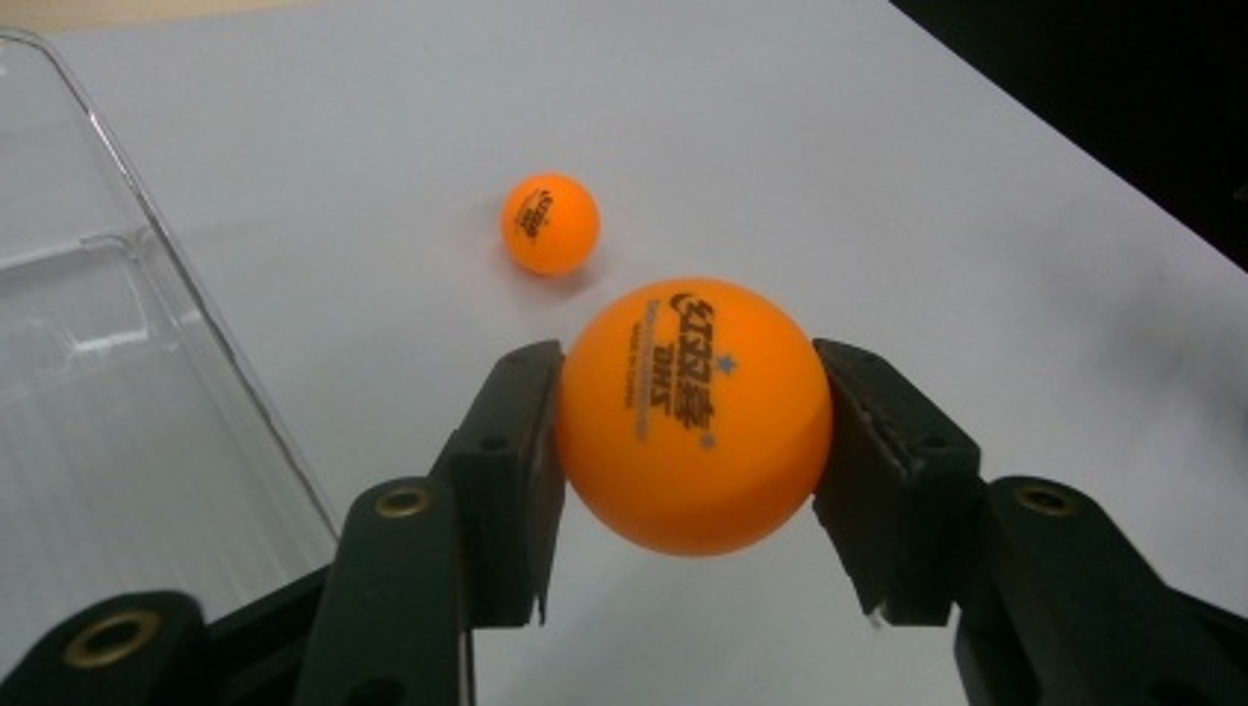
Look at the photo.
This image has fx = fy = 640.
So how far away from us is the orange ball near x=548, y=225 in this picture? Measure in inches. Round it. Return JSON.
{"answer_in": 9}
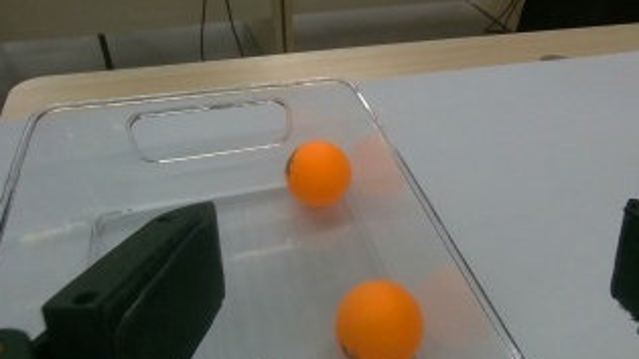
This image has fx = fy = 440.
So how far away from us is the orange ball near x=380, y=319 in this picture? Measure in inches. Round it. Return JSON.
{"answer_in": 7}
